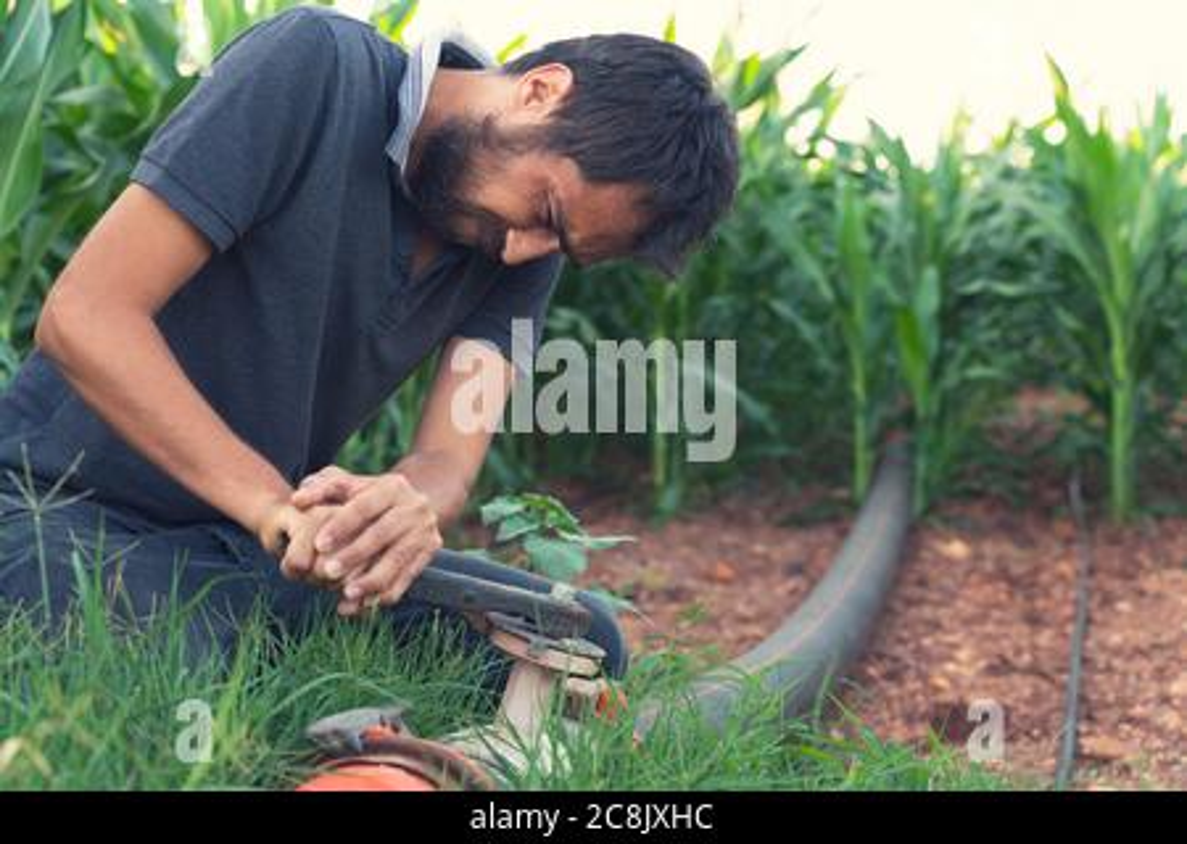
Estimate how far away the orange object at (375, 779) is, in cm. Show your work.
Endpoints: (297, 785), (434, 785)
Real size: about 11.7 cm
Size in the image = 434 - 297 = 137 px
Focal length: about 1760 px
Distance from the camera = focal length * real size / size in the image = 1760 * 11.7 / 137 = 150.3 cm
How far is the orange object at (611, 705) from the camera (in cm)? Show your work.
Endpoints: (610, 686), (610, 721)
Real size: about 3.7 cm
Size in the image = 721 - 686 = 35 px
Distance from the camera = focal length * real size / size in the image = 1760 * 3.7 / 35 = 186.1 cm
